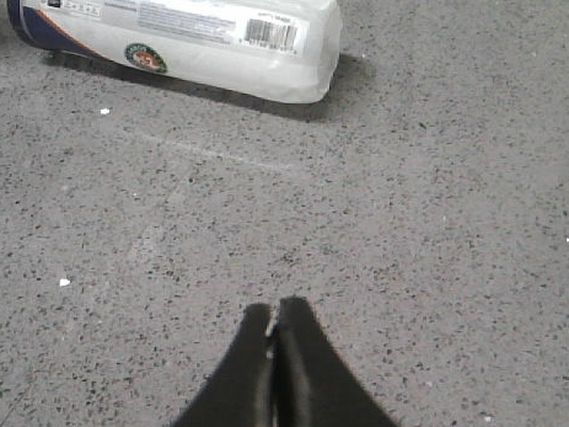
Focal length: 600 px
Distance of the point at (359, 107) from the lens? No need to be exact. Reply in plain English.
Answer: The point at (359, 107) is at a depth of 40 cm.
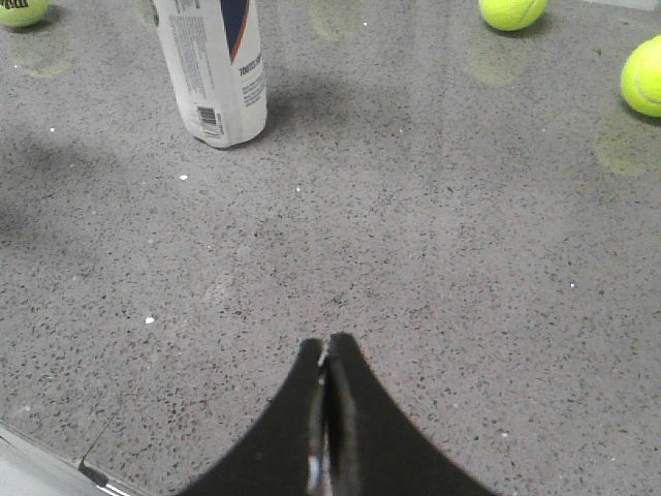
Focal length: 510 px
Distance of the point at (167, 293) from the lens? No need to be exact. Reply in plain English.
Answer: The point at (167, 293) is at a depth of 34 cm.
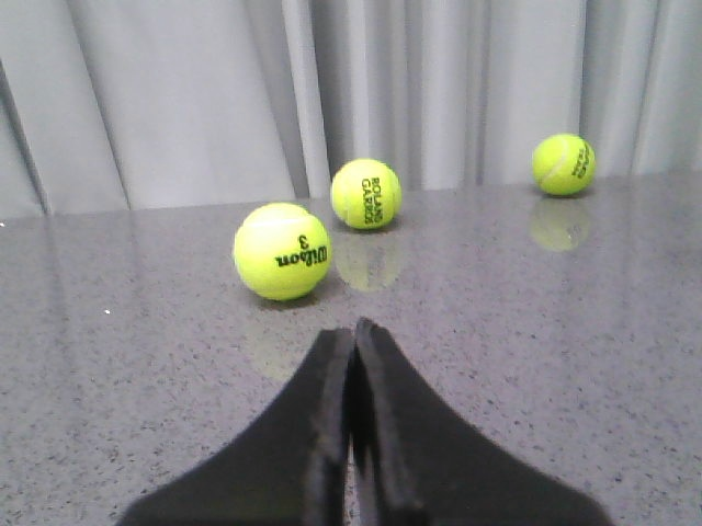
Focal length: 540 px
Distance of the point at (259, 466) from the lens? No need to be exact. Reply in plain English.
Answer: The point at (259, 466) is at a depth of 7 cm.
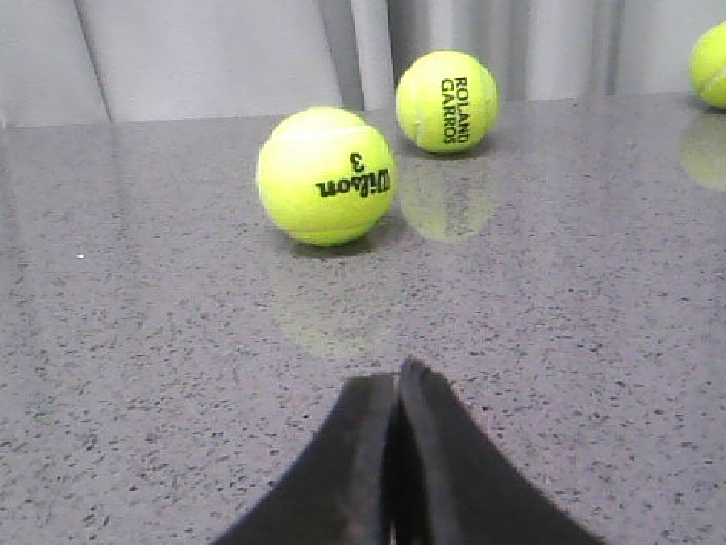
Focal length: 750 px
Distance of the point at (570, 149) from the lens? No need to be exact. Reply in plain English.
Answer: The point at (570, 149) is at a depth of 50 cm.
